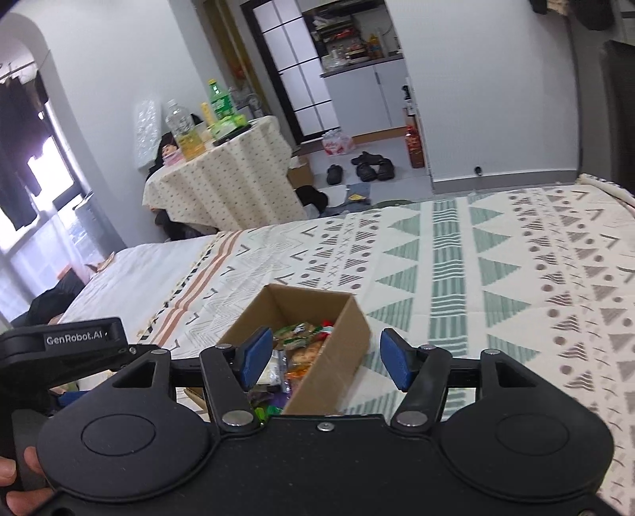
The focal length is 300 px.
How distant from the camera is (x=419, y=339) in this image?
380 millimetres

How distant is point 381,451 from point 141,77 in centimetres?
217.4

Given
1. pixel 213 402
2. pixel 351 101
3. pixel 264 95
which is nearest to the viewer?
pixel 213 402

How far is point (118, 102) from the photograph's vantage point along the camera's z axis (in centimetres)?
130.9

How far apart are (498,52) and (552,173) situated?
0.714m

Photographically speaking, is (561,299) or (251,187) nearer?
(561,299)

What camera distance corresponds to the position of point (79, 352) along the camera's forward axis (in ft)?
0.345

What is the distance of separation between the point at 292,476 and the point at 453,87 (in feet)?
5.296

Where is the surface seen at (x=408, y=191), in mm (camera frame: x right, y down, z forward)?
(483, -406, 1663)

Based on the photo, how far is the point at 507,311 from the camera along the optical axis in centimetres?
35.6

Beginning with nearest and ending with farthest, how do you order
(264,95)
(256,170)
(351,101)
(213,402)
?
(213,402) < (256,170) < (351,101) < (264,95)

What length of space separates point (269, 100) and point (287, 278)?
313.3 centimetres

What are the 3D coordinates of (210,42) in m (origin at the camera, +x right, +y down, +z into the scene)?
(-1.279, -2.421, 2.428)

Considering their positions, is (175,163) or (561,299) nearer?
(561,299)

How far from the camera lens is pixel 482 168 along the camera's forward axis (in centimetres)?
141.3

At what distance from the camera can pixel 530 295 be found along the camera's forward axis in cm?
35.8

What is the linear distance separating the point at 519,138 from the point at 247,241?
1.434 m

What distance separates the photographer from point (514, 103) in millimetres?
1116

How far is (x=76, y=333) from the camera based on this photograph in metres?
0.104

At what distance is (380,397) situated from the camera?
0.330 meters

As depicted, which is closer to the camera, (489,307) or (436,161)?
(489,307)

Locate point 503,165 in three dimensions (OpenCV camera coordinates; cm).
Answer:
(97.1, -52.2, 135.5)

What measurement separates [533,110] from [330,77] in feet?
6.036
